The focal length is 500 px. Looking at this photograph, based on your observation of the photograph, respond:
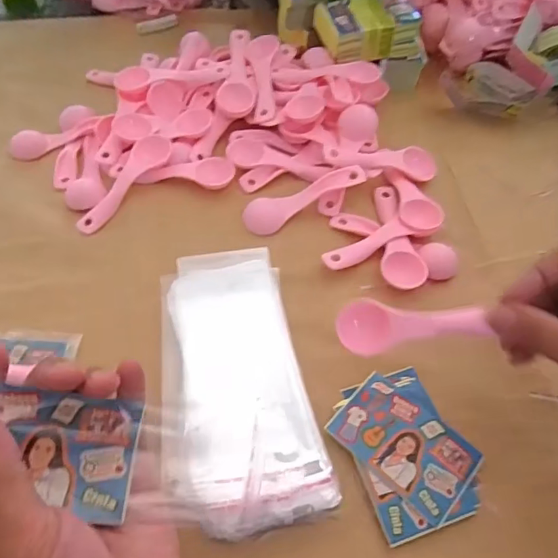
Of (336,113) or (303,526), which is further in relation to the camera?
(336,113)

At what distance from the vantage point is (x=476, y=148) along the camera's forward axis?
50.5 cm

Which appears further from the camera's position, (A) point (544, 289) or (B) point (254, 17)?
(B) point (254, 17)

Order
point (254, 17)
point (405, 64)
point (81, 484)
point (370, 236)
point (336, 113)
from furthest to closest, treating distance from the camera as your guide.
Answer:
point (254, 17) → point (405, 64) → point (336, 113) → point (370, 236) → point (81, 484)

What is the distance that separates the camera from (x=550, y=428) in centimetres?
34.7

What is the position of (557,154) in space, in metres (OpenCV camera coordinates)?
(0.280, -0.125, 0.499)

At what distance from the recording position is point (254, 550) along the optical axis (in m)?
0.295

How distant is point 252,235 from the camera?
16.99 inches

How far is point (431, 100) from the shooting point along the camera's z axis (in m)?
0.537

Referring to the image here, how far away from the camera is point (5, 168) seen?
0.472m

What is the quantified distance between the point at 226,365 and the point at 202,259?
0.088 meters

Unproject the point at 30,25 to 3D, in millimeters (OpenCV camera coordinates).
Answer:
(-297, -304, 596)

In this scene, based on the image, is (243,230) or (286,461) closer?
(286,461)

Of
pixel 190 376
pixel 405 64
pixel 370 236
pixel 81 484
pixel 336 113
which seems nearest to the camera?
pixel 81 484

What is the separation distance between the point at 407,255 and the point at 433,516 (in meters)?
0.194

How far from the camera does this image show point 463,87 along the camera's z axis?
54.1cm

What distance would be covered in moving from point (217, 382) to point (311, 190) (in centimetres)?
19.1

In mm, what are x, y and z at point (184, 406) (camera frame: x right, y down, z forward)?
(-63, 85, 332)

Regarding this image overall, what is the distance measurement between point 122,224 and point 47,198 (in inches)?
3.25

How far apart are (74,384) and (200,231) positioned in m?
0.221

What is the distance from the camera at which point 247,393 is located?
0.341 meters

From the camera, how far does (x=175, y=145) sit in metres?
0.456

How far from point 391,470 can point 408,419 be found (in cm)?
3.9
